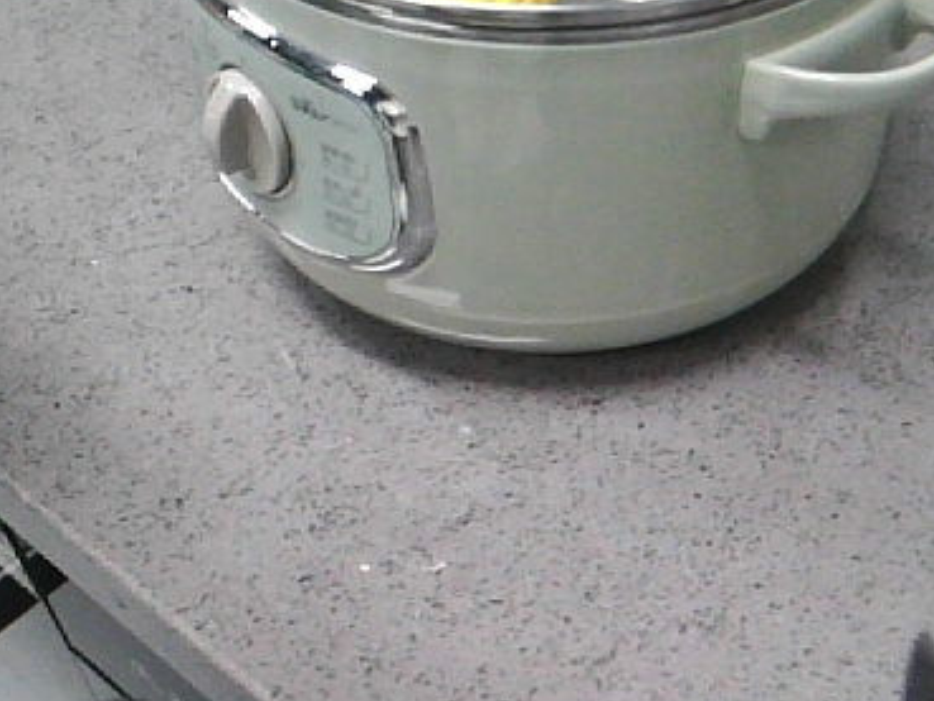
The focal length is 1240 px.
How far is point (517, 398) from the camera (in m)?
0.424
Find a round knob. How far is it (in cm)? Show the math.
Location: (244, 127)
Opposite edges: (220, 69), (267, 192)
Span in pixels = sqrt((267 - 220)^2 + (192 - 69)^2) = 132 px
True span ≈ 3.8 cm
Distance = focal length * true span / span in pixels = 1240 * 3.8 / 132 = 35.7 cm
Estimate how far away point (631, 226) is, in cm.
37.1
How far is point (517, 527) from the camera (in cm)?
38.9
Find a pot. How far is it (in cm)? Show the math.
Location: (593, 170)
Opposite edges: (203, 106), (897, 106)
Span in pixels = 897 - 203 = 694 px
True span ≈ 20.0 cm
Distance = focal length * true span / span in pixels = 1240 * 20.0 / 694 = 35.7 cm
